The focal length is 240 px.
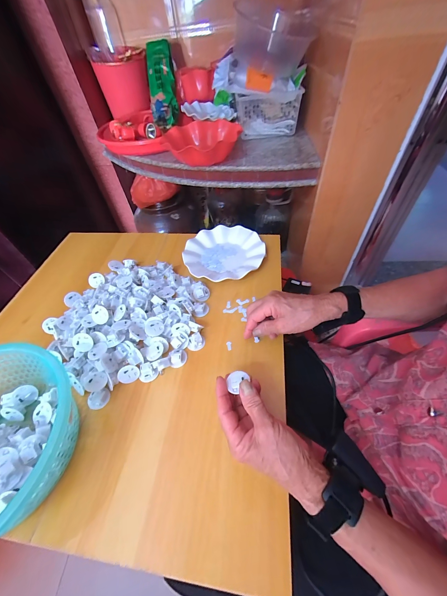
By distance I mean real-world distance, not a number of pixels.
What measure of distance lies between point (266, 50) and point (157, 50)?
0.359 metres

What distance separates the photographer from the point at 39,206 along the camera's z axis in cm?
109.7

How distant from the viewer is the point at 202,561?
260mm

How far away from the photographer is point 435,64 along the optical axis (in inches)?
18.48

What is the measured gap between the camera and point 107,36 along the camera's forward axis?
2.985 feet

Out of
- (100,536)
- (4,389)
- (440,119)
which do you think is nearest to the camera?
(100,536)

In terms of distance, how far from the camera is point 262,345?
412mm

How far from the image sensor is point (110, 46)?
0.965 meters

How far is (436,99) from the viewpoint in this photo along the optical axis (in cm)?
50.9

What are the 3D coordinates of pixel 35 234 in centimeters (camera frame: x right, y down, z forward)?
(-93.1, -31.5, 117.6)

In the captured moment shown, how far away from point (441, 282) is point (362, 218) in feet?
1.498

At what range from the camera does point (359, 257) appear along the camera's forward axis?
0.844m

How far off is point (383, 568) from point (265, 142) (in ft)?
3.080

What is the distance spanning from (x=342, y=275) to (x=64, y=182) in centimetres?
124.8

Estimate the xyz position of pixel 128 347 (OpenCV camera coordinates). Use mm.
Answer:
(-161, 83, 404)

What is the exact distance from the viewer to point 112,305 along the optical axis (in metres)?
0.468

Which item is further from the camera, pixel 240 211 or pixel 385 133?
pixel 240 211

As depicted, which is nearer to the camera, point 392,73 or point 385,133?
point 392,73

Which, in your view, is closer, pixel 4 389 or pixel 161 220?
pixel 4 389

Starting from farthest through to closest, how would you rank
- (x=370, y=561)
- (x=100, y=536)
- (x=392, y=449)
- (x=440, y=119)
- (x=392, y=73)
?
(x=440, y=119), (x=392, y=73), (x=392, y=449), (x=100, y=536), (x=370, y=561)

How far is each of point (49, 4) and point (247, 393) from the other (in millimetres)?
1324

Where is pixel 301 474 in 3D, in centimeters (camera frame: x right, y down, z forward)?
(8.1, 18.4, 25.1)

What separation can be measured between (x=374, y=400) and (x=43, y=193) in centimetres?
138.6
